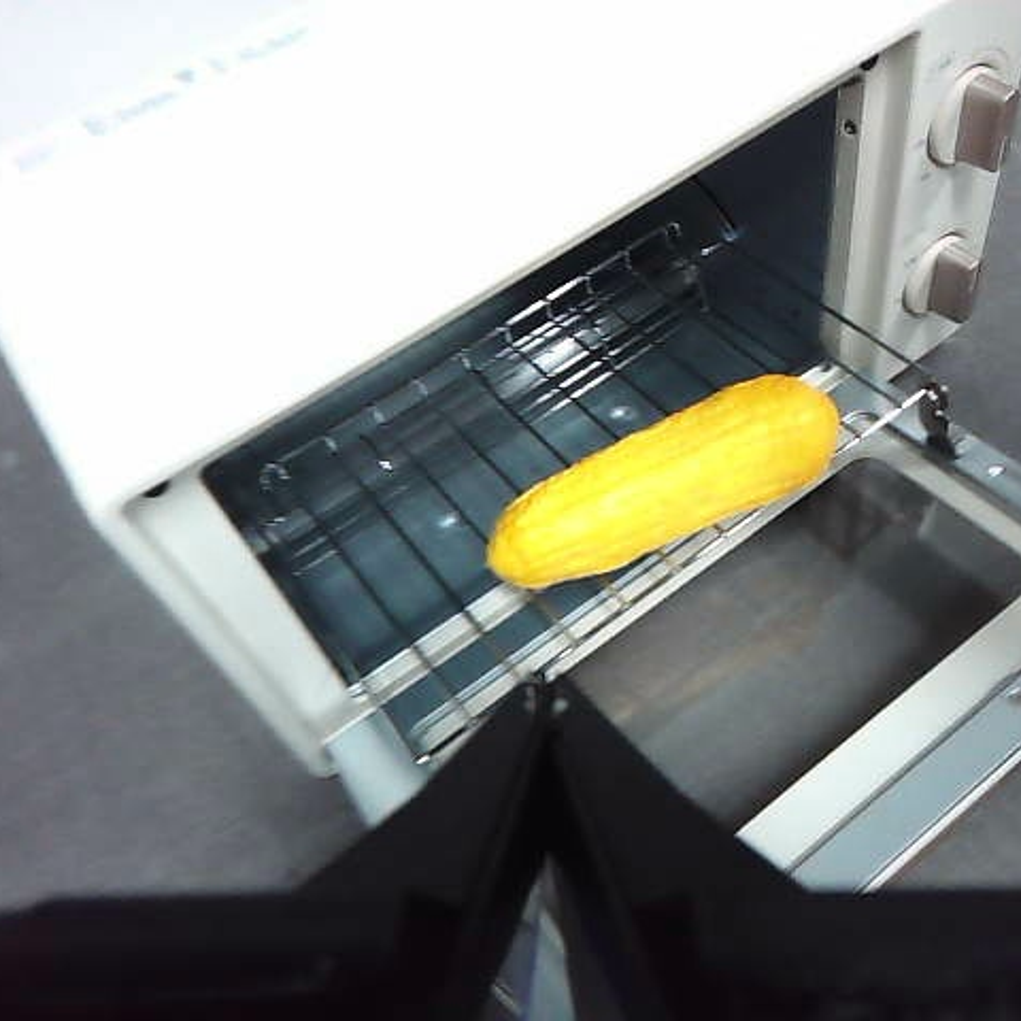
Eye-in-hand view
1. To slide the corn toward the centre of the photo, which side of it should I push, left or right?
Right.
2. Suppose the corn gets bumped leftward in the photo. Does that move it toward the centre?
Yes.
